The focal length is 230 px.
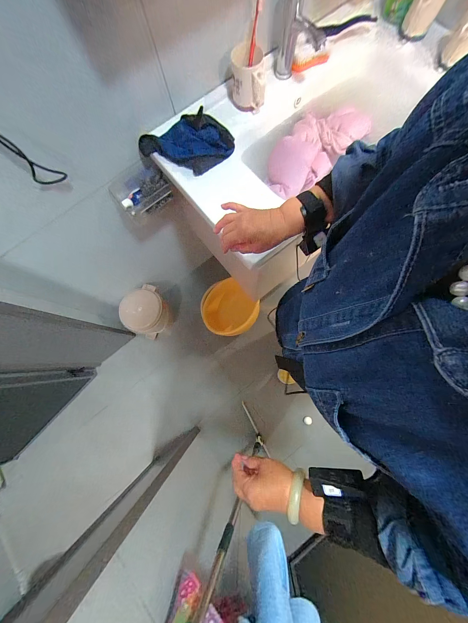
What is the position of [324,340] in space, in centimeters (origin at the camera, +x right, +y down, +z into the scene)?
(9.4, 3.0, 24.0)

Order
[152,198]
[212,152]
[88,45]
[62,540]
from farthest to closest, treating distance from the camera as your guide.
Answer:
[62,540] → [152,198] → [212,152] → [88,45]

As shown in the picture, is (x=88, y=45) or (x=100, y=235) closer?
(x=88, y=45)

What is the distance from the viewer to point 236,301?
134.8 centimetres

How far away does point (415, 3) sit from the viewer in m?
0.621

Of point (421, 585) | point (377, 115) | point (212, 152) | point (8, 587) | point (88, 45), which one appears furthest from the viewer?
point (8, 587)

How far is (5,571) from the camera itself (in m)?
1.126

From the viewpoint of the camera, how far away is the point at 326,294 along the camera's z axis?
9.83 inches

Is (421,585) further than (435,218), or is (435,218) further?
(421,585)

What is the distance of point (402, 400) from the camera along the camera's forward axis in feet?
0.562

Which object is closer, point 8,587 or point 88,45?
point 88,45

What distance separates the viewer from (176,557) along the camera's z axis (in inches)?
27.14

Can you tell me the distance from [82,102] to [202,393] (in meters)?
1.249

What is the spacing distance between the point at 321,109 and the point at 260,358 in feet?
3.580

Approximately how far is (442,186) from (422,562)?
378 mm

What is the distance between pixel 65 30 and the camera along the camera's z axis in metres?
0.434

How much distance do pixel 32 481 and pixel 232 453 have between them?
117.4 centimetres

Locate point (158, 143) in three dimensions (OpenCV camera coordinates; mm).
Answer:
(-200, -445, 610)

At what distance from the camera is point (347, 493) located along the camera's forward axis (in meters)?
0.307

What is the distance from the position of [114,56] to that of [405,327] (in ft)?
2.336

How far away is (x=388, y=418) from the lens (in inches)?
7.23

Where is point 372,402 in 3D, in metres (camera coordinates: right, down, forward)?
(0.118, 0.077, 0.196)

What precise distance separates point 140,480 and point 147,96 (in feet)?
4.390
